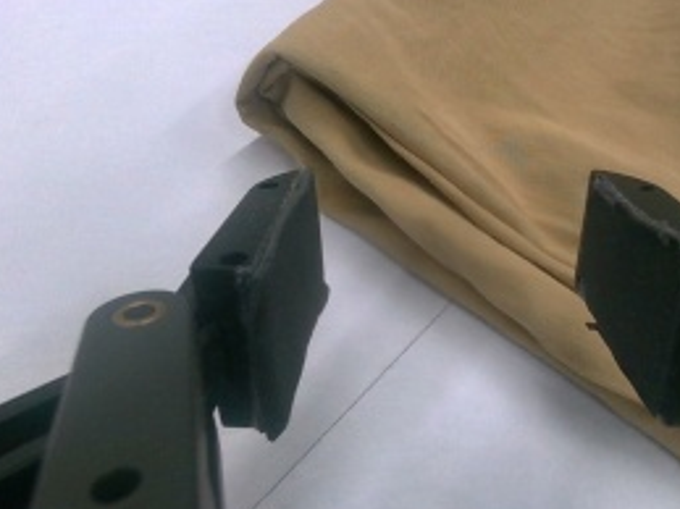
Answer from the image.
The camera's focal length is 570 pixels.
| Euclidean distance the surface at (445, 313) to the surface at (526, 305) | 2.3 centimetres |
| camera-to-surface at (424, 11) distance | 16.7 centimetres |
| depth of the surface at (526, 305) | 13.6 centimetres |
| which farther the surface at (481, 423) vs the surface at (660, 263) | the surface at (481, 423) |
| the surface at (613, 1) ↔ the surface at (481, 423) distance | 15.3 centimetres |
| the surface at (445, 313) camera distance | 15.0 centimetres |
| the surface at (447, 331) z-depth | 14.8 centimetres |
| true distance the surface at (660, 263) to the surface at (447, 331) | 7.2 centimetres |
